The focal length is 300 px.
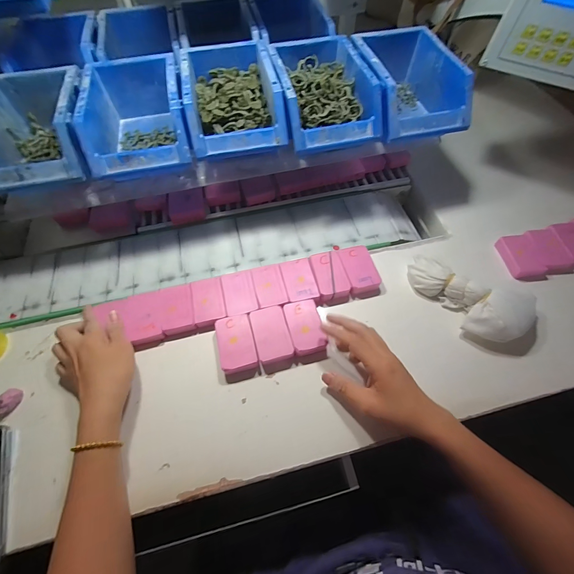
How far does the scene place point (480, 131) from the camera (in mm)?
591

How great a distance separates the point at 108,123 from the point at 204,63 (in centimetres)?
16.8

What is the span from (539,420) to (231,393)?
3.168 ft

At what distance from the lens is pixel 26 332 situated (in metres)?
0.410

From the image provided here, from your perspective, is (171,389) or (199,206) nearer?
(171,389)

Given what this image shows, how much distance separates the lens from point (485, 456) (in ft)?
0.983

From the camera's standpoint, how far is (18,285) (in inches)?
17.33

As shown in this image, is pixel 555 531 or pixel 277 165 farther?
pixel 277 165

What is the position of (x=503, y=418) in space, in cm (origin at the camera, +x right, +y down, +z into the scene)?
(68.3, 41.6, 93.9)

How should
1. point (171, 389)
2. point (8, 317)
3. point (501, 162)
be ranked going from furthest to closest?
1. point (501, 162)
2. point (8, 317)
3. point (171, 389)

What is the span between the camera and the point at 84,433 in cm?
30.0

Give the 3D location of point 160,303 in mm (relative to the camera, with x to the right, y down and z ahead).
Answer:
(-175, 23, 411)

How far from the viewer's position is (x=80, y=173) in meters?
0.364

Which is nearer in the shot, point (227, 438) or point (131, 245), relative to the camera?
point (227, 438)

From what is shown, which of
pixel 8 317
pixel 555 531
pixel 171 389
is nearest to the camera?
pixel 555 531

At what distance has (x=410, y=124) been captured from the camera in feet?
1.326

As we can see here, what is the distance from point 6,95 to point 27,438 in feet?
1.503

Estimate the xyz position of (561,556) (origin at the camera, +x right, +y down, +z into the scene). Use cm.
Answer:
(23.9, 23.5, 25.9)

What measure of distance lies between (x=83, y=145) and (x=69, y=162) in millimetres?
27

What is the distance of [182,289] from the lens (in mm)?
424

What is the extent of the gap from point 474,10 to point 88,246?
30.18 inches

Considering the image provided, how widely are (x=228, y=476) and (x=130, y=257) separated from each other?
0.342m

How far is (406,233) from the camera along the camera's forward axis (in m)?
0.489
